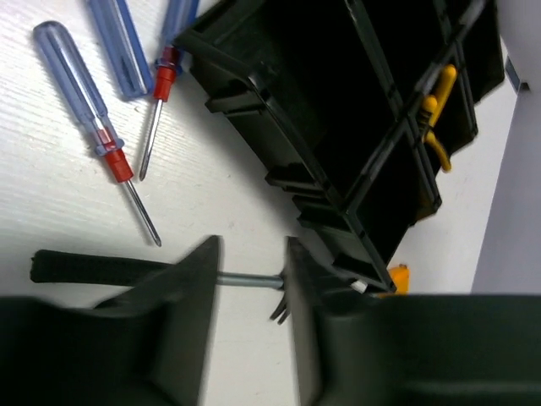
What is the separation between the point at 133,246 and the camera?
25.3cm

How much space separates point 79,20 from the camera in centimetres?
21.3

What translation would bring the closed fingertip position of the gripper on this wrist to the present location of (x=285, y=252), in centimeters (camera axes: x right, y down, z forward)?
(2.8, 3.2, 20.3)

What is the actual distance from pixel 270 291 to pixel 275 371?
0.098 m

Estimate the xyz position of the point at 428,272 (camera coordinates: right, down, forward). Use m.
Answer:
(0.285, 0.115, 0.570)

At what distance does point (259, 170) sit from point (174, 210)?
3.60 inches

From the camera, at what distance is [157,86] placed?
0.238 m

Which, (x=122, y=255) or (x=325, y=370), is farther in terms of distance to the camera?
(x=122, y=255)

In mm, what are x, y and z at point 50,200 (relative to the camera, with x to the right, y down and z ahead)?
(-140, -4, 216)

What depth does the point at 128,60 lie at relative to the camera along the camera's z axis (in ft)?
0.721

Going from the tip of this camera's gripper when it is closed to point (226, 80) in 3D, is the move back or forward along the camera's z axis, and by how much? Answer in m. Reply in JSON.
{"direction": "forward", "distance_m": 0.081}

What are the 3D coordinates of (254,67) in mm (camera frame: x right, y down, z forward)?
(-9, -124, 295)

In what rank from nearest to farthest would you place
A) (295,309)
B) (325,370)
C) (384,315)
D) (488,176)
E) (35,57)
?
(384,315) → (325,370) → (295,309) → (35,57) → (488,176)

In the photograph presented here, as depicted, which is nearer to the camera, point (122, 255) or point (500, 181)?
point (122, 255)

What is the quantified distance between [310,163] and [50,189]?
0.179m

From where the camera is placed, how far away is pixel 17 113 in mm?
200

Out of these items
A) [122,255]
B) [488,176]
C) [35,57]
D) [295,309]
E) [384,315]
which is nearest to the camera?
[384,315]

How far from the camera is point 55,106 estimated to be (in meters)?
0.211

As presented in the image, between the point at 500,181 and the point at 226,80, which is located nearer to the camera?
the point at 226,80

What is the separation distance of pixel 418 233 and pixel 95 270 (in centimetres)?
46.8

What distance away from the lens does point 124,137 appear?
239mm

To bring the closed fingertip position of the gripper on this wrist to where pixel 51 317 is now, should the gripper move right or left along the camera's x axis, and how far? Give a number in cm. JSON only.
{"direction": "left", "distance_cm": 2.1}

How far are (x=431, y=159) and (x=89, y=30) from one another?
0.427 metres

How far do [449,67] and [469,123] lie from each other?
10.1cm

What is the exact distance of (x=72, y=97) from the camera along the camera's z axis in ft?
0.678

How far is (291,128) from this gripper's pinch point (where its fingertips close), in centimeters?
11.2

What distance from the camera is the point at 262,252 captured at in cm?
33.3
